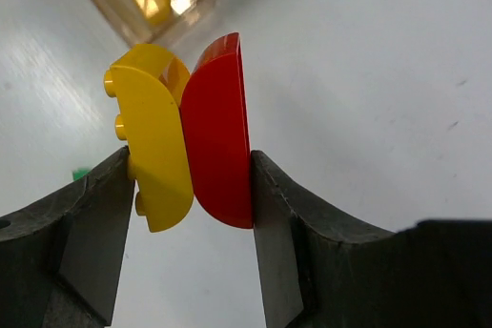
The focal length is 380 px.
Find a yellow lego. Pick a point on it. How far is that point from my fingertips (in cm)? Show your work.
Where the fingertips would meet: pixel (191, 157), depth ≈ 14.9 cm
Yellow lego: pixel (147, 79), depth ≈ 11.5 cm
Ahead = object depth − fingertip depth = 11.5 − 14.9 = -3.4 cm
Right of the fingertips ≈ -1.2 cm
Down from the fingertips ≈ -2.8 cm
Total distance = √(ahead² + right² + down²) = √((-3.4)² + (-1.2)² + (-2.8)²) = 4.6 cm
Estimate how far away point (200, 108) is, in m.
0.118
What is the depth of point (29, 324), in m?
0.066
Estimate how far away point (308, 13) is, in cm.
31.6
